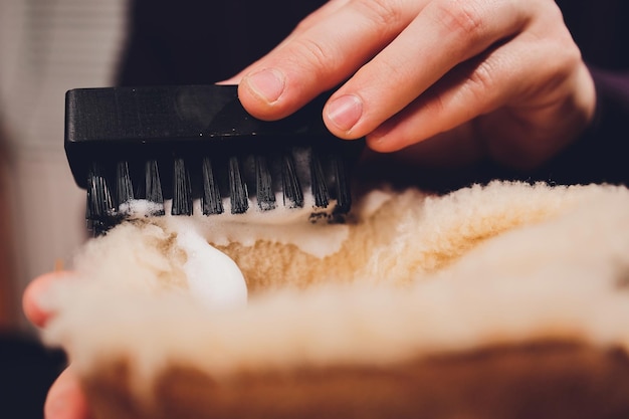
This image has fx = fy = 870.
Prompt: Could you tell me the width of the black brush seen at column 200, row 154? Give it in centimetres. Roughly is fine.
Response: Roughly 4 cm

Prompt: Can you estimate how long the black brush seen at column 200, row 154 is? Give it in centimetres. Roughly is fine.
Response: Roughly 8 cm

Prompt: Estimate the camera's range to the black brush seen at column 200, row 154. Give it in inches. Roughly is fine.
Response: Roughly 10 in

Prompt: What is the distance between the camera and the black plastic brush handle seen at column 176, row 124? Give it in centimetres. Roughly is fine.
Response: Roughly 25 cm

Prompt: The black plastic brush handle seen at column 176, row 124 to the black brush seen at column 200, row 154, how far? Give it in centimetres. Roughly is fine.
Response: Roughly 1 cm

